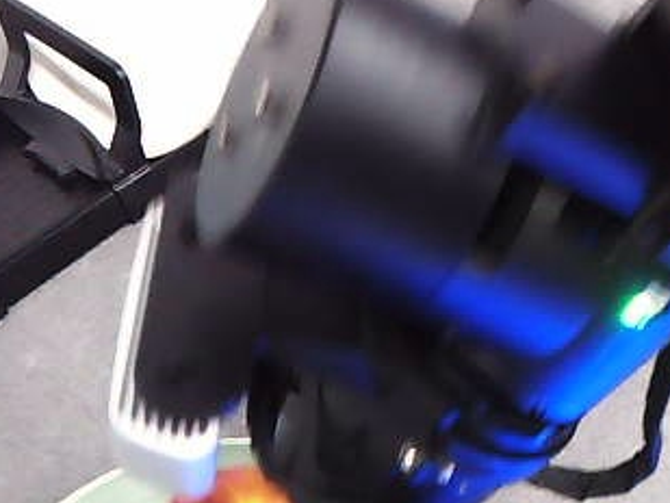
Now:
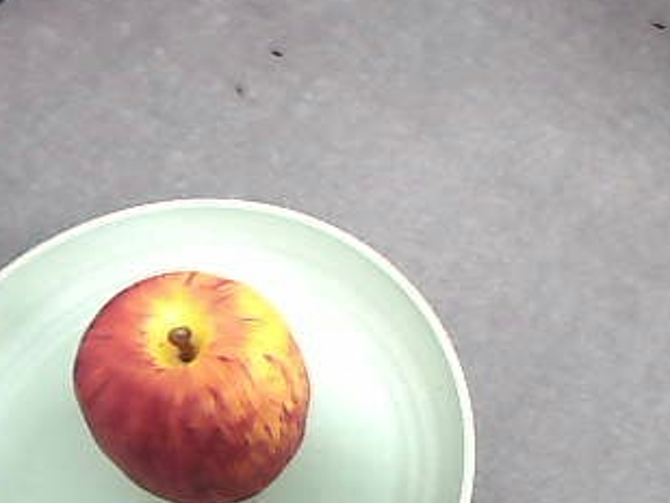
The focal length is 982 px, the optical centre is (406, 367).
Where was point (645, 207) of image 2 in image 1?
out of view
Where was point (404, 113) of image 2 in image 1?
hidden
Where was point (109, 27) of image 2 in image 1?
hidden
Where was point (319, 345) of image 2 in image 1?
out of view
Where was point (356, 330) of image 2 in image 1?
out of view
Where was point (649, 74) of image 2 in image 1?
out of view
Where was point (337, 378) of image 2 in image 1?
out of view
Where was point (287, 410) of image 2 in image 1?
out of view
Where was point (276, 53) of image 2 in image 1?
hidden
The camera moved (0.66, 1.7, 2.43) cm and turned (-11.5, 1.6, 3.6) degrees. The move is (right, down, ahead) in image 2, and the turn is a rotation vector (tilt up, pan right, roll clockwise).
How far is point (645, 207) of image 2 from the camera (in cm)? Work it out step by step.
Match in image 1: out of view, so can't triangulate
Depth ≈ 39.0 cm
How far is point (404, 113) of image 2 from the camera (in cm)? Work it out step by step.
Match in image 1: hidden, so can't triangulate
Depth ≈ 41.2 cm
